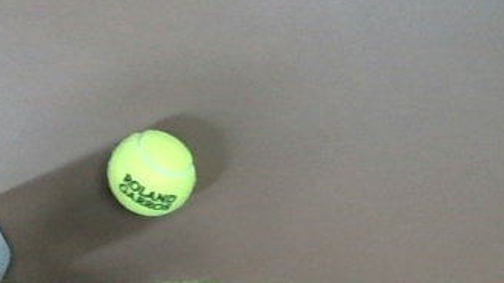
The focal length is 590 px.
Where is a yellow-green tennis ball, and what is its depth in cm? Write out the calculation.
Location: (153, 166)
Edges: (109, 183), (193, 162)
Size in the image = sqrt((193 - 109)**2 + (183 - 162)**2) = 87 px
Physical size ~ 6.7 cm
Depth = focal length * physical size / size in the image = 590 * 6.7 / 87 = 45.4 cm
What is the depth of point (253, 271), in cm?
52.1
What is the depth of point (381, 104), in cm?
48.2
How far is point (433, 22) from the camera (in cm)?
46.5
